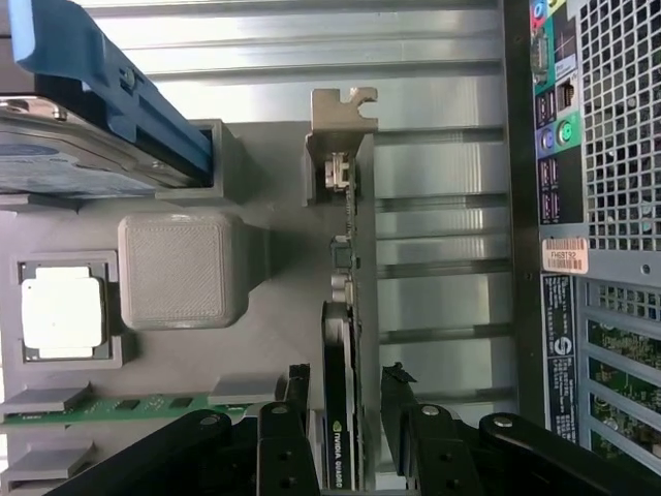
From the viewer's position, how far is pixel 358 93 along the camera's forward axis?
115 mm

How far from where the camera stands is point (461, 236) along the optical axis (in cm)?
24.5

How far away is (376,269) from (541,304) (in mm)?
96

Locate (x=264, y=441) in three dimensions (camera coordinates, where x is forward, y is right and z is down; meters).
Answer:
(0.087, -0.014, 0.041)

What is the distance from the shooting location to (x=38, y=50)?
0.08 m

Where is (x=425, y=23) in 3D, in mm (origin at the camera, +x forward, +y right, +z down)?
(241, 57, -137)

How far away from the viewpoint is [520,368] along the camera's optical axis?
0.769 feet

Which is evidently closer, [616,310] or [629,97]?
[629,97]

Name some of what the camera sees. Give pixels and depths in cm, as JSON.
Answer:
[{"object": "gpu", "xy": [341, 352], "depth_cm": 16.3}, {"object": "memory stick", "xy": [104, 408], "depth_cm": 22.0}, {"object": "cpu", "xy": [63, 309], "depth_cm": 21.8}]

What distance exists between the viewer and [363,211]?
0.24 metres

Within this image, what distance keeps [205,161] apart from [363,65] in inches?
4.62

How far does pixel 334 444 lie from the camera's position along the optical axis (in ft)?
0.54

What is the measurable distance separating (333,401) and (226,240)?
3.77 inches

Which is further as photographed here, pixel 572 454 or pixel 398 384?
pixel 398 384

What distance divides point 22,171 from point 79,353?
117 millimetres

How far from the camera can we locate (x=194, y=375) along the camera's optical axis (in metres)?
0.24

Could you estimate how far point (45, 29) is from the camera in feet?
0.25

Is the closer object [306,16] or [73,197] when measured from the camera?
[73,197]
